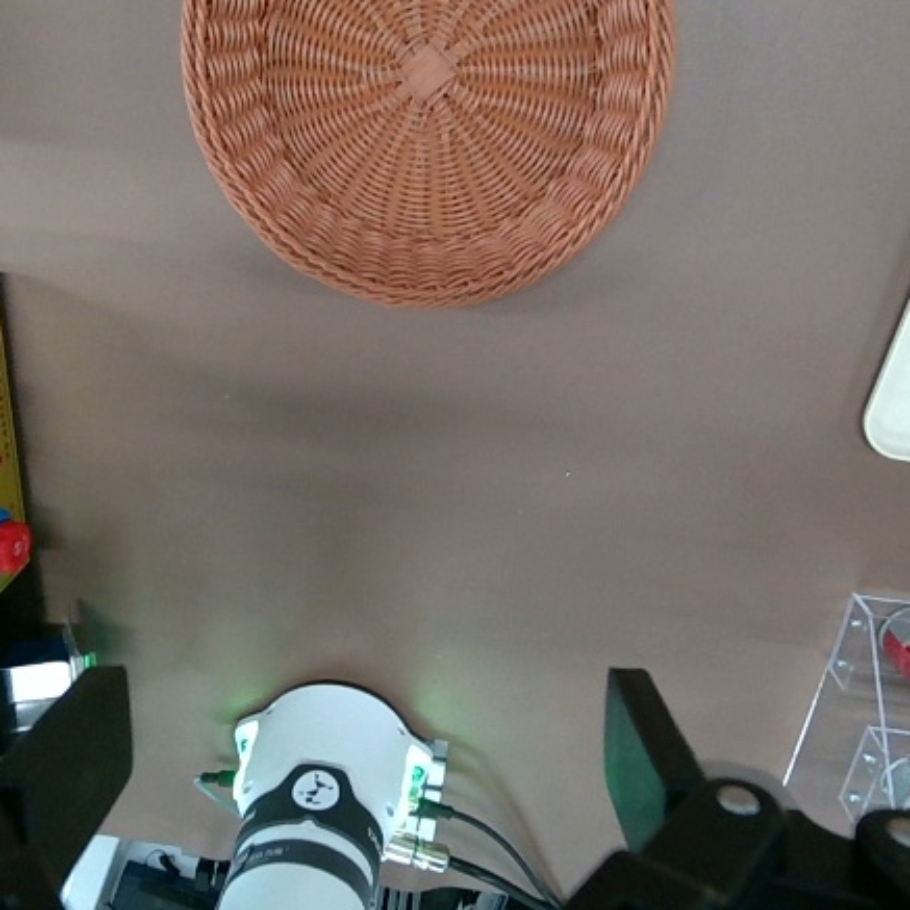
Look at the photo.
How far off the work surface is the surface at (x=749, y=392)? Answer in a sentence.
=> Its height is 0.0 cm.
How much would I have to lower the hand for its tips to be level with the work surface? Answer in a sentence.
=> The drop is 44.7 cm.
